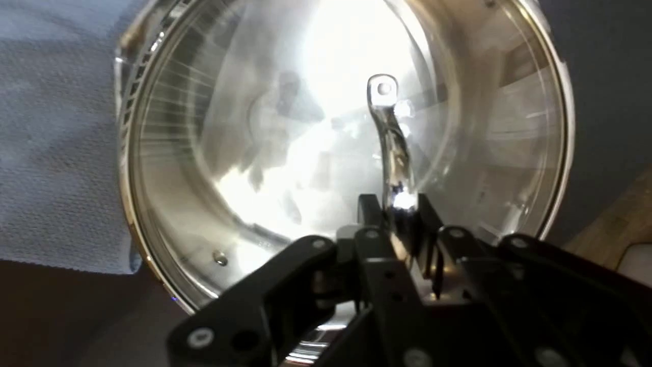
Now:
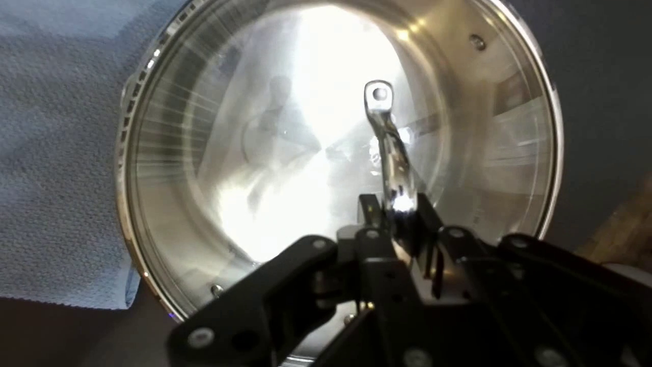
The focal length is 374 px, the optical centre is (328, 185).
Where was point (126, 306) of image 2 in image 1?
[131, 271]
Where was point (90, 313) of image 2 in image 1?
[99, 278]
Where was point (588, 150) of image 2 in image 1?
[604, 116]
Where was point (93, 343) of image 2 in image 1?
[103, 307]
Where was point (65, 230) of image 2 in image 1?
[71, 196]
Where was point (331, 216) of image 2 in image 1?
[332, 184]
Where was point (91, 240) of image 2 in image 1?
[97, 207]
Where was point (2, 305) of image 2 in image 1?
[16, 269]
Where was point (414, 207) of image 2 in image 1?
moved
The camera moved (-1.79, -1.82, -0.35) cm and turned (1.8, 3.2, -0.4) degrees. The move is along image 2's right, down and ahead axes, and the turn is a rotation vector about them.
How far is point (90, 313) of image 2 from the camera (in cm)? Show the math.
Match in image 1: (99, 278)
Lens distortion: small
Corrected for the turn = (99, 278) rotated by (-1.8, -3.2, 0.4) degrees = (66, 293)
Disparity in x = 66 − 90 = -24 px
Pixels from centre = 66 − 328 = -262 px
Depth = (focal length × move right − pixels from centre × move ahead) ÷ disparity = (374 × (-1.79) − (-262) × (-0.35)) ÷ (-24) = (-669.46 − 91.7) ÷ (-24) = -761.16 ÷ (-24) = 31.7 cm
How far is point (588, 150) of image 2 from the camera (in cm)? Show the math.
Match in image 1: (604, 116)
Lens distortion: small
Corrected for the turn = (604, 116) rotated by (-1.8, -3.2, 0.4) degrees = (572, 132)
Disparity in y = 132 − 150 = -18 px
Pixels from centre = 132 − 185 = -53 px
Depth = (focal length × move down − pixels from centre × move ahead) ÷ disparity = (374 × (-1.82) − (-53) × (-0.35)) ÷ (-18) = (-680.68 − 18.55) ÷ (-18) = -699.23 ÷ (-18) = 38.8 cm
